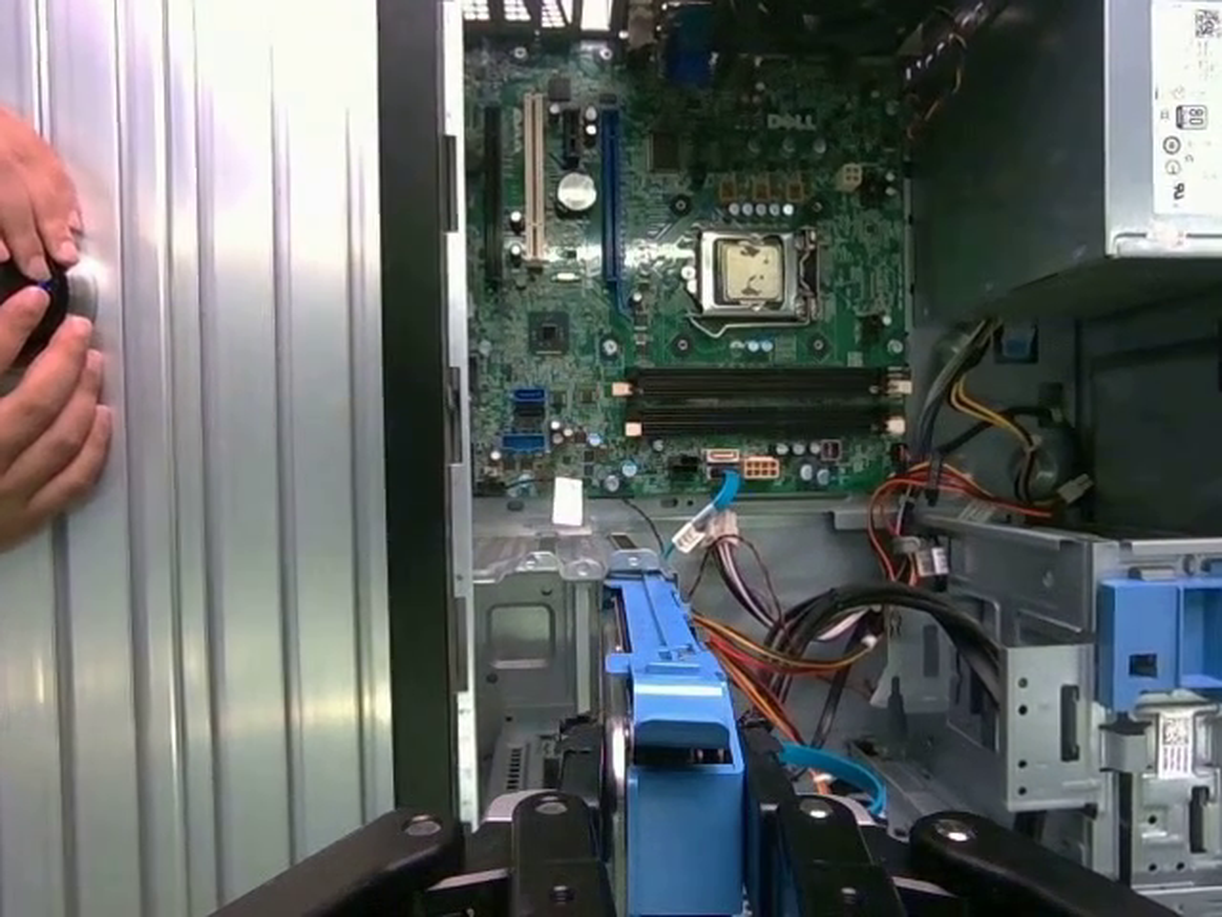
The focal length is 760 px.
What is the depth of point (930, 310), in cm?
41.0
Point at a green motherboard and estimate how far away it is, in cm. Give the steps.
Pixel: (684, 253)
Edges: (685, 87), (690, 492)
Size in the image = sqrt((690 - 685)^2 + (492 - 87)^2) = 405 px
Real size ≈ 21.8 cm
Distance = focal length * real size / size in the image = 760 * 21.8 / 405 = 40.9 cm
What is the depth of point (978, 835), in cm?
10.3
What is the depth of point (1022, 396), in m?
0.433
